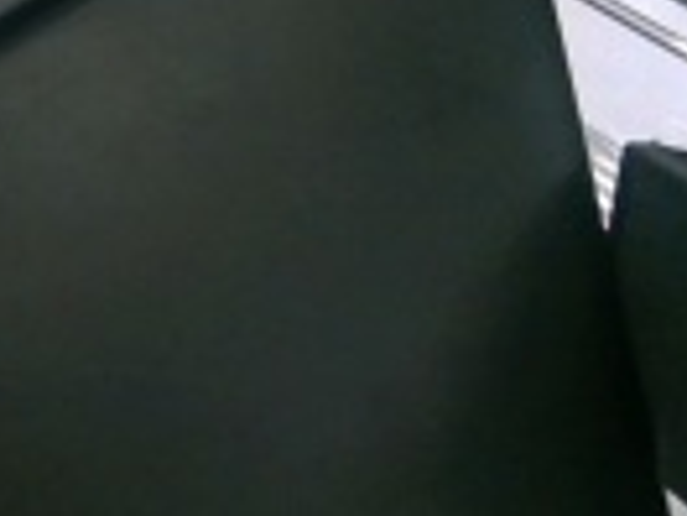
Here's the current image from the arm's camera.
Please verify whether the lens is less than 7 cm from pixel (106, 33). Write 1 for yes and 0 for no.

0

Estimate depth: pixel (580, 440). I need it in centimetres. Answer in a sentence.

The camera is 8.5 cm from pixel (580, 440).

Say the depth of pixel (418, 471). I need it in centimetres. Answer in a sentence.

Pixel (418, 471) sits about 8.1 cm away.

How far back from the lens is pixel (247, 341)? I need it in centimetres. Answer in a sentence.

Its depth is about 8.3 cm.

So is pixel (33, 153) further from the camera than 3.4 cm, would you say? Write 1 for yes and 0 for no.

1

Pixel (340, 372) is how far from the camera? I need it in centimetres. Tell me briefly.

About 8.3 cm from the camera.

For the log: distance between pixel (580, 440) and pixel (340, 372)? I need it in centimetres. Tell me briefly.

Straight line: 1.7 cm.

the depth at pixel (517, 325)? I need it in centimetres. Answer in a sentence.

It's about 8.6 cm away.

